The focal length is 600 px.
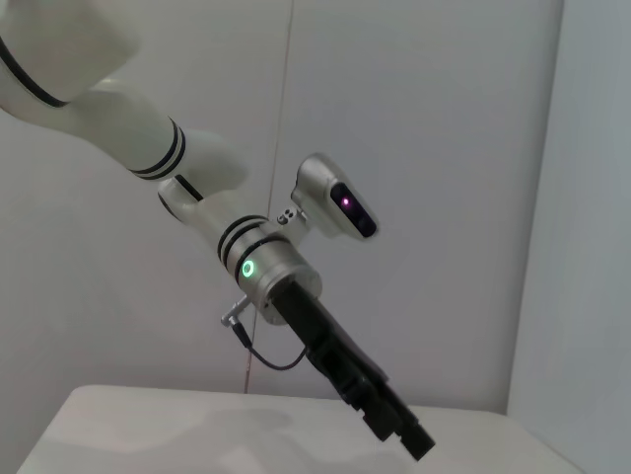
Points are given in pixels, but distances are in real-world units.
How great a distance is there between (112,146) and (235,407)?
387 mm

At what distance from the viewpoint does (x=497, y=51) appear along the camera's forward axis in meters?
0.77

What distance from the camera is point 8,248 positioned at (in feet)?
2.37

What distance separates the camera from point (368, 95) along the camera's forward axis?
75.3 cm

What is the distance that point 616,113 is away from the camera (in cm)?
67.0

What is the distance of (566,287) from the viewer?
28.26 inches

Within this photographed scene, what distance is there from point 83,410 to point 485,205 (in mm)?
546

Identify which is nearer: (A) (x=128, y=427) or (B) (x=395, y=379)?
(A) (x=128, y=427)

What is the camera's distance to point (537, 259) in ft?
2.55

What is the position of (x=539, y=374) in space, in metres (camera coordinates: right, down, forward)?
(0.271, 0.169, 0.749)

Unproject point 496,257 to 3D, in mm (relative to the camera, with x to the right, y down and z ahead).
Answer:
(233, 24, 800)

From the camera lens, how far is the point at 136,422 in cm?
65.3

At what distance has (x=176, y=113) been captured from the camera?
72.5 centimetres

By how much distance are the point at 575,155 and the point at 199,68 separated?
465mm

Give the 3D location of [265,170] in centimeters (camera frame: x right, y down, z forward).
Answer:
(-7.1, -8.6, 74.7)

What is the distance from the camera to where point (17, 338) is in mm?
733

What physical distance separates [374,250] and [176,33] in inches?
14.13

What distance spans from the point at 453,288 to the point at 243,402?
310 mm

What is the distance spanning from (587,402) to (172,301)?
0.50 metres
